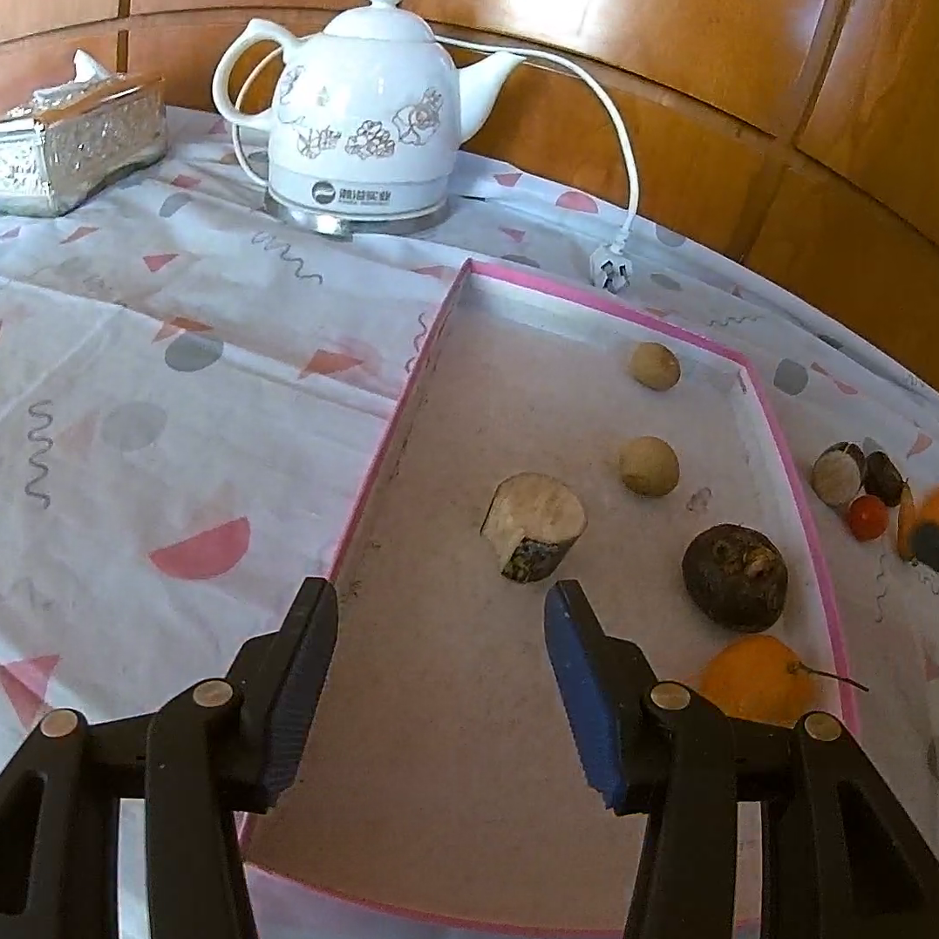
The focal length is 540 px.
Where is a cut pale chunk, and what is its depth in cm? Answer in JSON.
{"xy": [534, 527], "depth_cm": 17.3}
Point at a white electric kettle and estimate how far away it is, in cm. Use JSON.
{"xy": [370, 120], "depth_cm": 30.7}
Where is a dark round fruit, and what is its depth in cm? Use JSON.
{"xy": [735, 576], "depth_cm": 17.6}
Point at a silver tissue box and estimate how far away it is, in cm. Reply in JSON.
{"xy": [71, 142], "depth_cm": 32.0}
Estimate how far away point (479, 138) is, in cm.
45.6
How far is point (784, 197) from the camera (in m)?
0.39
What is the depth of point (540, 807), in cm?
13.0
